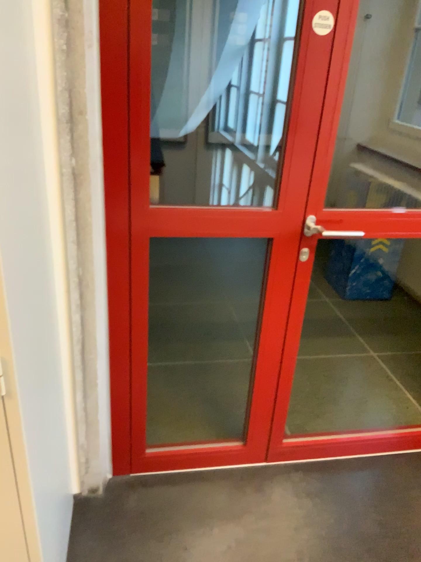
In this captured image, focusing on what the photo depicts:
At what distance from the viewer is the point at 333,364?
2660 millimetres

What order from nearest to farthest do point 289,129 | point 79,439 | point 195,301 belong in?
point 289,129, point 79,439, point 195,301

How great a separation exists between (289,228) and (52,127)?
0.76m

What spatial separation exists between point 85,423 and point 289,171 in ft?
3.61

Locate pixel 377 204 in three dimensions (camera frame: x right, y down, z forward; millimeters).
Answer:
(1107, -467, 3100)

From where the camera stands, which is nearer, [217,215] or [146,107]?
[146,107]

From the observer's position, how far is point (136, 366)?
1.70 meters

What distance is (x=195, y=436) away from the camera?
2076mm

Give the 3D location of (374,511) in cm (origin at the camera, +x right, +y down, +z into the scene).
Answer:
(63, 89, 177)

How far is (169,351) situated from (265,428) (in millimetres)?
935

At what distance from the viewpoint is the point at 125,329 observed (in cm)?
160

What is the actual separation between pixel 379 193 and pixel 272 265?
72.8 inches

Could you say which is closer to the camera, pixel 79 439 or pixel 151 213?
pixel 151 213

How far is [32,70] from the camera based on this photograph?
1055mm

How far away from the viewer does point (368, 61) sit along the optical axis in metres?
4.11

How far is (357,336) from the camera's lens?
9.71ft

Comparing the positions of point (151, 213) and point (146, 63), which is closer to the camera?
point (146, 63)

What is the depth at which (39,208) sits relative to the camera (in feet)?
3.69

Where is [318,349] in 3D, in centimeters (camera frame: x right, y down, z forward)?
(65, 44, 280)

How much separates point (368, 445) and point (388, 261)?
169 cm

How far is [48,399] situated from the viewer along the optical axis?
3.89 ft

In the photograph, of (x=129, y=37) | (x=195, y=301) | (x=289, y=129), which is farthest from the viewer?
(x=195, y=301)

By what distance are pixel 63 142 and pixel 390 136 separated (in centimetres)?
307
